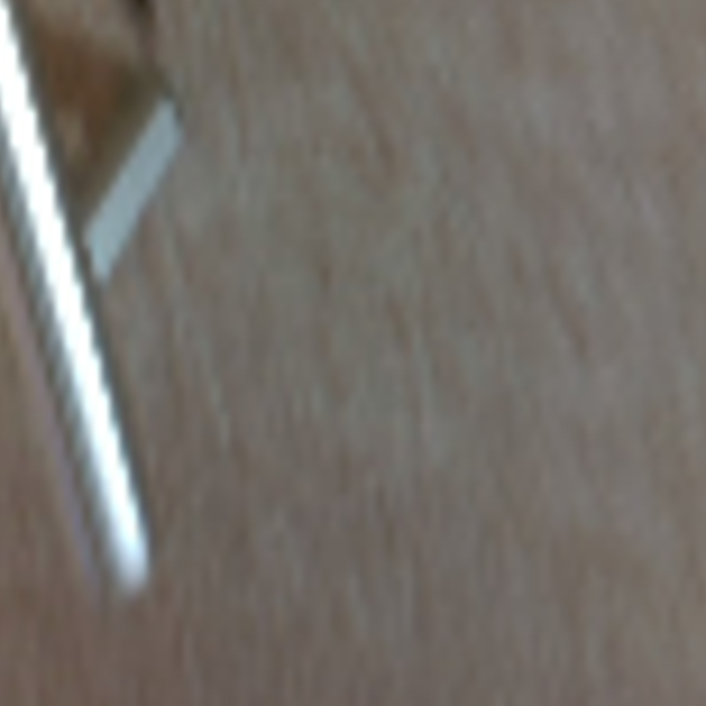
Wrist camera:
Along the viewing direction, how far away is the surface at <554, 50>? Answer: 0.139 meters.
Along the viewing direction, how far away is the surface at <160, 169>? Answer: 0.161 meters.
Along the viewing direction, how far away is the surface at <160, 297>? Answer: 0.181 meters.
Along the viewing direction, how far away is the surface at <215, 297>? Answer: 0.177 meters.
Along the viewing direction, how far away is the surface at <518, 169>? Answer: 0.149 meters.
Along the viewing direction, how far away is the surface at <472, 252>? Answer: 0.157 meters.
